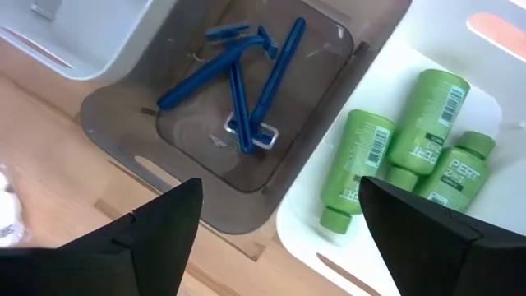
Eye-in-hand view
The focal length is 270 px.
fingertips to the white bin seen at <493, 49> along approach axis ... 103 mm.
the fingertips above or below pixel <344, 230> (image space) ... Above.
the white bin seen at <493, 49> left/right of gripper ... Right.
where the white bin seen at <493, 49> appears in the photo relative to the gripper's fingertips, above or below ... Above.
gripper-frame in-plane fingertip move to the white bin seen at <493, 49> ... Right by 152 mm, up by 54 mm.
